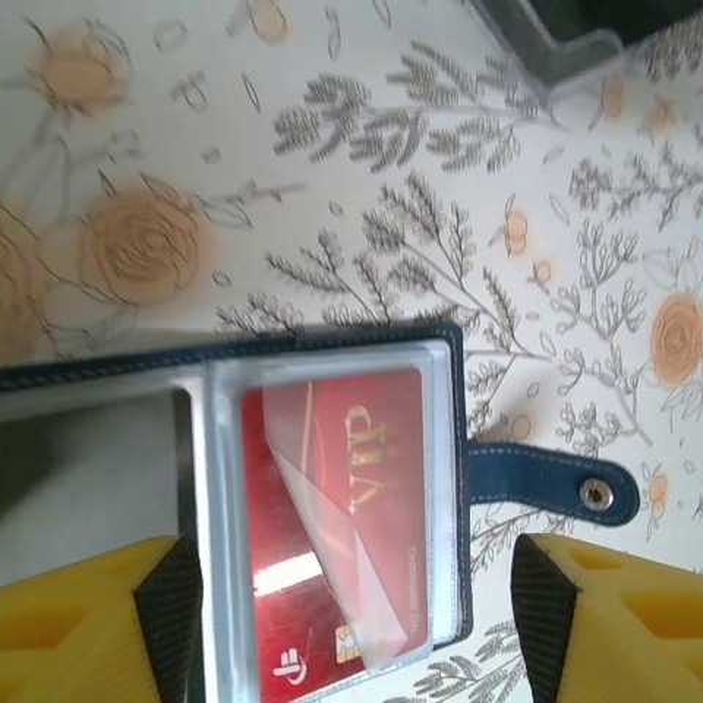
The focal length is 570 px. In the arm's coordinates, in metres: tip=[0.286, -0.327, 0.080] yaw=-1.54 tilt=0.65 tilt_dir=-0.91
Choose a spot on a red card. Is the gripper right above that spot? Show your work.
Red card: at (331, 484)
Spot straight below the gripper: (241, 479)
Gap right in the picture ≈ 0.025 m
Gap up in the picture ≈ -0.005 m
Picture right, in the arm's axes = (cos(yaw), sin(yaw)) = (cos(-1.54), sin(-1.54)) = (0.031, -1.000)
Picture up, in the arm's axes = (-sin(yaw), cos(yaw)) = (1.000, 0.031)
Move = gap right × picture right + gap up × picture up = 0.025 × (0.031, -1.000) + (-0.005) × (1.000, 0.031) = (-0.004, -0.025) m
Target = tip + move = (0.286, -0.327) + (-0.004, -0.025) = (0.282, -0.352) m
Length of the move = √((-0.004)² + (-0.025)²) = 0.025 m
Lined up (within 0.02 m)? 0.025 ≥ 0.02, so no
